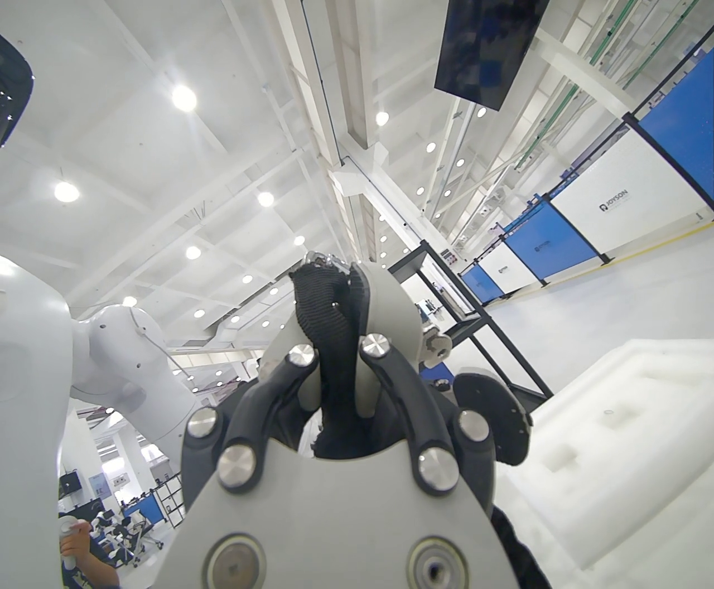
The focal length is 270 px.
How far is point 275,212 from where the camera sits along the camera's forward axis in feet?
17.839

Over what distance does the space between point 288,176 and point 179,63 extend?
2321 mm

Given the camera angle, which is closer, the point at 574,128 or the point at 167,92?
the point at 167,92

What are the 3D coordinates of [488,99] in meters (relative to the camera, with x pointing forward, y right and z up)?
(3.025, 1.743, 2.217)

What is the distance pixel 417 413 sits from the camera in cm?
6.8

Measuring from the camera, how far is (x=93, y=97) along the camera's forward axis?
8.702 ft

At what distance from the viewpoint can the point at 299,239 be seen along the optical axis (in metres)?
6.332

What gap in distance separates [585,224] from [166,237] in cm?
606.2

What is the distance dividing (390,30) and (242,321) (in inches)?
255.19

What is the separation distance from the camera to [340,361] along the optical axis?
0.104 meters

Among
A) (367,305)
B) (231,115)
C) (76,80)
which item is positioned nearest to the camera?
(367,305)

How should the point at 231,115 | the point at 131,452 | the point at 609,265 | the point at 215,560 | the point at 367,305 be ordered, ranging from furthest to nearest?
1. the point at 131,452
2. the point at 231,115
3. the point at 609,265
4. the point at 367,305
5. the point at 215,560

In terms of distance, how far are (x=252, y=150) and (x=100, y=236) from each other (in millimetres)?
2605

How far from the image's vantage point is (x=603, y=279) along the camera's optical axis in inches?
109.98

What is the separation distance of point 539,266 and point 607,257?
0.921 metres

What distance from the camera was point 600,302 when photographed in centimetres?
238.1

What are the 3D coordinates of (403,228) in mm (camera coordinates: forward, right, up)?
(4625, 1025, 977)

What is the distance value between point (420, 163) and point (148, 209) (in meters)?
5.277

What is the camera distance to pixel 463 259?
216.24 inches

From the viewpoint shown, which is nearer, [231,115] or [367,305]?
[367,305]

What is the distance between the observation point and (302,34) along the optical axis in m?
2.884

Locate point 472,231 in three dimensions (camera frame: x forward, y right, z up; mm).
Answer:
(5827, 2861, 1189)

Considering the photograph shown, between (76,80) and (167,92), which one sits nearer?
(76,80)
